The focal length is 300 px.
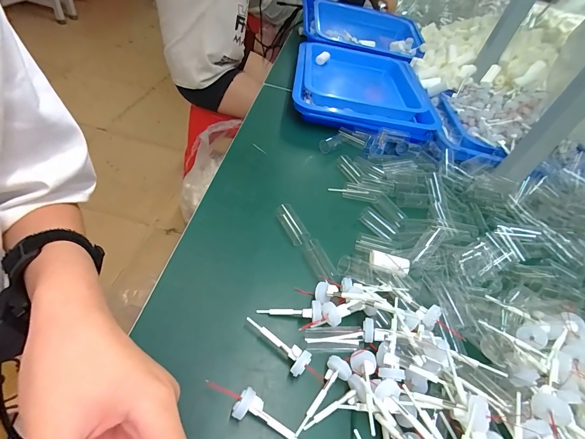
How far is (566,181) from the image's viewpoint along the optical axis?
1.575ft

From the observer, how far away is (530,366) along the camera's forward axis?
9.66 inches

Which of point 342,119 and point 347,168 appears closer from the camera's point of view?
point 347,168

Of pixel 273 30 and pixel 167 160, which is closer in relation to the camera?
pixel 167 160

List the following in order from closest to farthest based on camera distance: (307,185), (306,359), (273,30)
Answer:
(306,359), (307,185), (273,30)

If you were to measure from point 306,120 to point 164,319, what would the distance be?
0.392 meters

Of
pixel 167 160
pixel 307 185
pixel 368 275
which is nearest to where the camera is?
pixel 368 275

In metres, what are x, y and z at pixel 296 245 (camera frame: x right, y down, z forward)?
(0.004, 0.029, 0.339)

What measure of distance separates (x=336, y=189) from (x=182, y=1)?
805 mm

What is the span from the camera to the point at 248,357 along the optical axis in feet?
0.824

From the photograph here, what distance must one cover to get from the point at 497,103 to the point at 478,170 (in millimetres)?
191

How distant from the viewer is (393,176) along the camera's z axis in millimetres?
444

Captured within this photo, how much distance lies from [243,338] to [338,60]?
0.675m

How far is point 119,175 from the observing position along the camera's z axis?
1430mm

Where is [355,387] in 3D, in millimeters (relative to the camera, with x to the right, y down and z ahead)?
(51, 134, 241)

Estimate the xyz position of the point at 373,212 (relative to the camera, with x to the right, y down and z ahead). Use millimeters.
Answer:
(106, -9, 392)

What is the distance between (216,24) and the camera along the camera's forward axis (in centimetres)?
89.2

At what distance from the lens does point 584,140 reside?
503 mm

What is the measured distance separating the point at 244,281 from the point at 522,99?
609mm

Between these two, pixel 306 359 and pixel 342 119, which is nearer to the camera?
pixel 306 359

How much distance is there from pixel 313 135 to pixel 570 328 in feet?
1.316

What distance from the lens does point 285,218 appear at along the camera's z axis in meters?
0.350

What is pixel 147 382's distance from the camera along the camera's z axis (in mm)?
161
